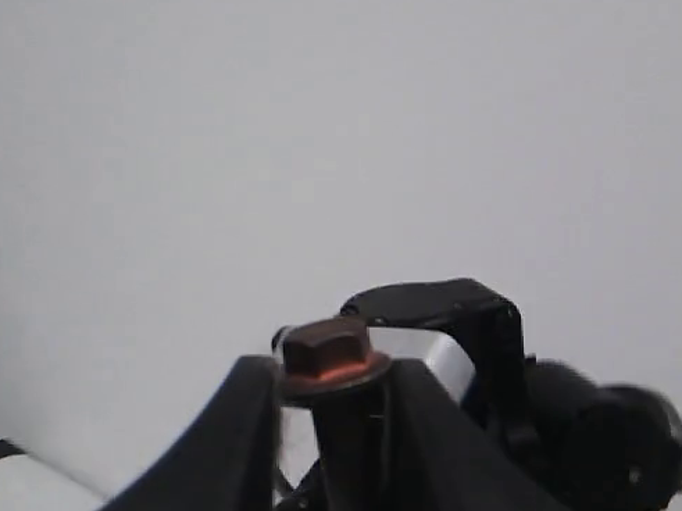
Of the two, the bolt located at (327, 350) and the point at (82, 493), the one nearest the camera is the bolt located at (327, 350).
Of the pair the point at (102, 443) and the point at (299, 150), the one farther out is the point at (102, 443).
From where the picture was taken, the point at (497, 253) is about 0.625 metres away.
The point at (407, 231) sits 0.648 metres from the camera.
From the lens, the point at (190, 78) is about 0.689 metres away.
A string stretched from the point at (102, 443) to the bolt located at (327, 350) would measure 0.779 metres.
